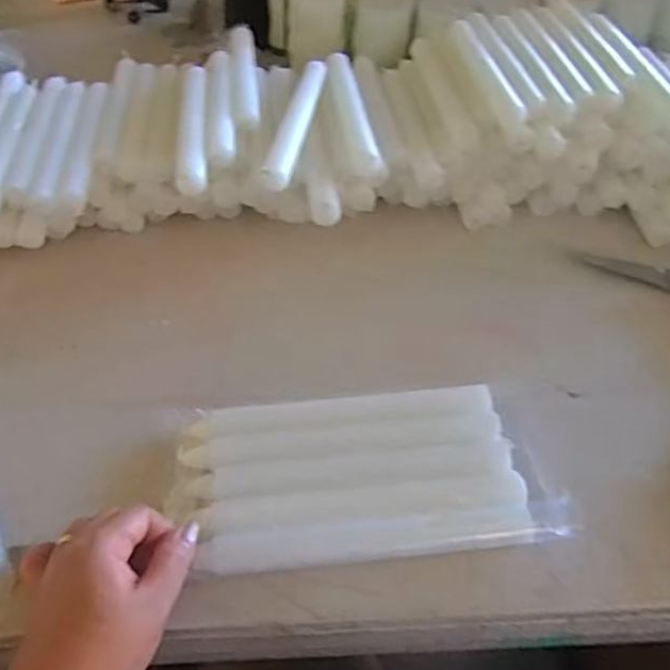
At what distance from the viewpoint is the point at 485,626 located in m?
0.385

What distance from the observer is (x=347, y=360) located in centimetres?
50.7

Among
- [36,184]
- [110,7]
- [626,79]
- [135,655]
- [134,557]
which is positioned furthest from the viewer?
[110,7]

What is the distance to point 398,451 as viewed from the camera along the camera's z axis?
16.43 inches

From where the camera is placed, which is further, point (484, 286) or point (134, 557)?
point (484, 286)

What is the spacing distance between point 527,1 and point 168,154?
0.458 metres

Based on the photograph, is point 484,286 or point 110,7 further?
point 110,7

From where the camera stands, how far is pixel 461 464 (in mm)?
411

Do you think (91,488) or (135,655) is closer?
(135,655)

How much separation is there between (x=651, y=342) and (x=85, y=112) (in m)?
0.545

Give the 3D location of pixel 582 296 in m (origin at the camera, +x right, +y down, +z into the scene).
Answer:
(0.211, -0.033, 0.575)

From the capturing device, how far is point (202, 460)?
0.413 m

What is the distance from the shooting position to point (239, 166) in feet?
1.868

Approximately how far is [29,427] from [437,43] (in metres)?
0.546

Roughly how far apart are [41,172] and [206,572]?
377 millimetres

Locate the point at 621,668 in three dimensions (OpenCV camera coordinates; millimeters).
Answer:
(362, 424, 868)

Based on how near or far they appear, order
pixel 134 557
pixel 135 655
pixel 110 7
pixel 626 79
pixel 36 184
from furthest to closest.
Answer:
pixel 110 7 > pixel 626 79 > pixel 36 184 > pixel 134 557 > pixel 135 655

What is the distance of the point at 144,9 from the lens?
101.1 cm

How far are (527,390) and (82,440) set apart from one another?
12.48 inches

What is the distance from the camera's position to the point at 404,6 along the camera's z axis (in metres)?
0.745

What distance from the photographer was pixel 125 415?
450 millimetres

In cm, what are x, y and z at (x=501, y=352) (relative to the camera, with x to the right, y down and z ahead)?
(13.5, 1.4, 54.3)

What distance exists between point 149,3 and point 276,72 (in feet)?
1.592
